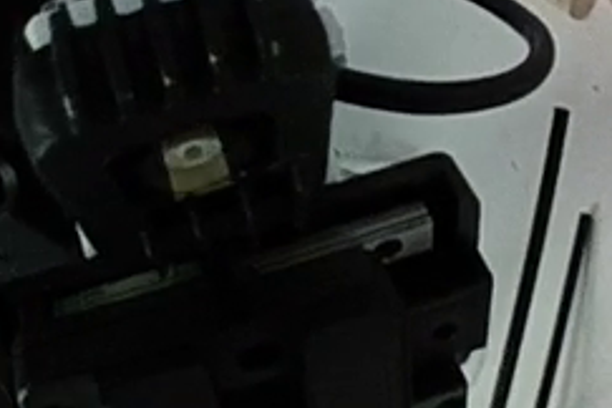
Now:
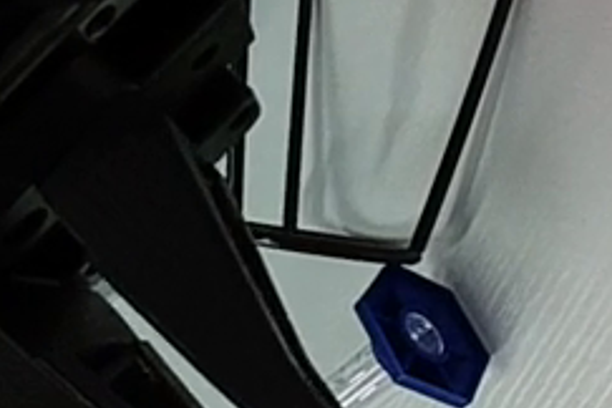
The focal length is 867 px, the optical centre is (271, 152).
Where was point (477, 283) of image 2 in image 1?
out of view
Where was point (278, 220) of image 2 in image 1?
out of view
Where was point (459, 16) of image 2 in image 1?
out of view
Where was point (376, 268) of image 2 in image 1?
out of view
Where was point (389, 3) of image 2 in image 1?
out of view
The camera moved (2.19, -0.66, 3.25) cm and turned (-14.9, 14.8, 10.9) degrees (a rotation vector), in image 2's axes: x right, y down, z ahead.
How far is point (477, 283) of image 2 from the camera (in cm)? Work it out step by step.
Same point in image 1: out of view, so can't triangulate
Depth ≈ 30.6 cm
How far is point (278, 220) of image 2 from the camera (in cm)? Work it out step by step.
Same point in image 1: out of view, so can't triangulate
Depth ≈ 37.2 cm
